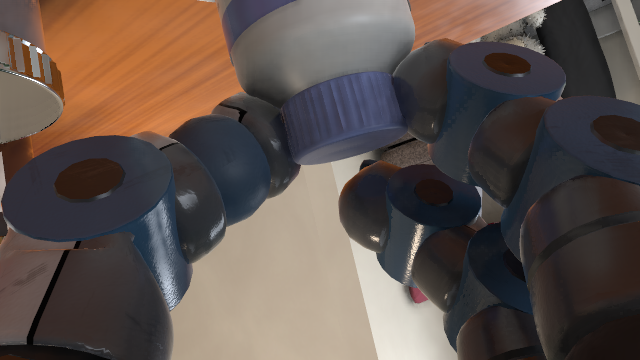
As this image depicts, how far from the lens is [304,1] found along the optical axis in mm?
86

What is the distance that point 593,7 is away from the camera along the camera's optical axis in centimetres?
154.5

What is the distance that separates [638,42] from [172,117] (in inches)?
51.76

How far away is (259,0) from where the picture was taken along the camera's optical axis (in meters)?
0.09

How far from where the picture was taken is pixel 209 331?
5.419ft

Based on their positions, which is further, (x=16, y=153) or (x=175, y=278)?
(x=16, y=153)

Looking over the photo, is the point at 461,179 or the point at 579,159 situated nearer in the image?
the point at 579,159

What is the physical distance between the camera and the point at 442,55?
0.302ft

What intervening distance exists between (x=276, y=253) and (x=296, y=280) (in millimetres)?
108

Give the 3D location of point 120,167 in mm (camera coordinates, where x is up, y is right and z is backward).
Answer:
(2, -34, -81)

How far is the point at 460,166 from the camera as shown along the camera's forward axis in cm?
9.3

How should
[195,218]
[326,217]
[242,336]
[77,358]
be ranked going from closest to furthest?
[77,358] → [195,218] → [326,217] → [242,336]

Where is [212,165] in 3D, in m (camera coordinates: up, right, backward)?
(0.003, -0.020, -0.091)

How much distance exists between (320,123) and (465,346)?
0.05m

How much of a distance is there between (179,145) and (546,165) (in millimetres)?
62

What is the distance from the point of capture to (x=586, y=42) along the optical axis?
1348 millimetres

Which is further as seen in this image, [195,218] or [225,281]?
[225,281]

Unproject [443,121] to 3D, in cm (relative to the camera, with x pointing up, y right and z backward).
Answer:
(1.1, 2.4, -9.3)

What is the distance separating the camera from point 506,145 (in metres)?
0.08

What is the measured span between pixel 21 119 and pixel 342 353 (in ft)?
4.20

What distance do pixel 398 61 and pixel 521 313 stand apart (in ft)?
0.18

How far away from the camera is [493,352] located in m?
0.08

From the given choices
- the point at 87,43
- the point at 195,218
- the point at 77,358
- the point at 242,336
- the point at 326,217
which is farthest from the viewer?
the point at 242,336
